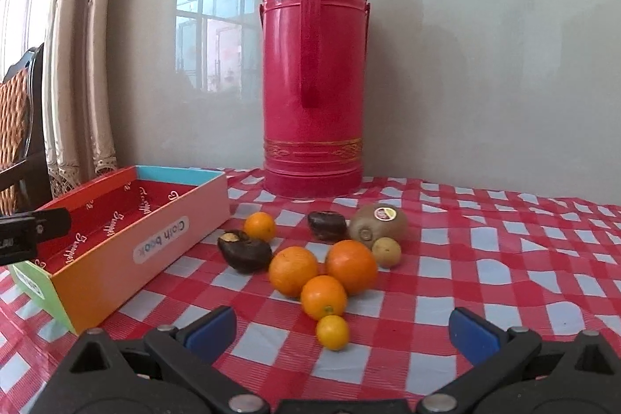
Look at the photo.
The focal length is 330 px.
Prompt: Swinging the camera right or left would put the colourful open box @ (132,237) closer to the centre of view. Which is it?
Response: Left.

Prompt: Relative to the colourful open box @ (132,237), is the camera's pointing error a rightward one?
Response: Yes.

